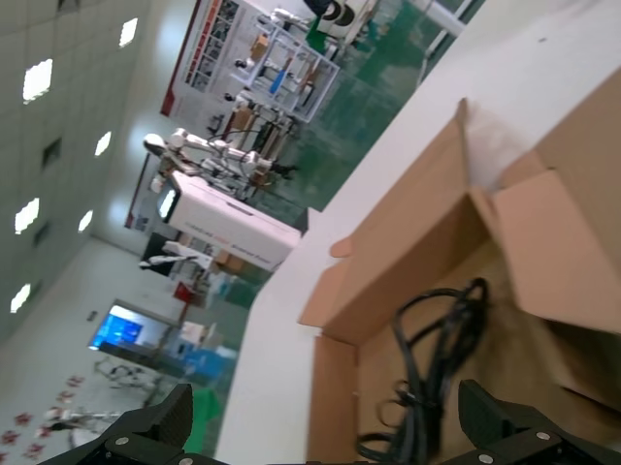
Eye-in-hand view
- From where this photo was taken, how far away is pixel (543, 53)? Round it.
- 15 in
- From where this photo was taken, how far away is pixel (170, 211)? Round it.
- 93 in
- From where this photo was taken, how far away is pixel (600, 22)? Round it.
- 13 in
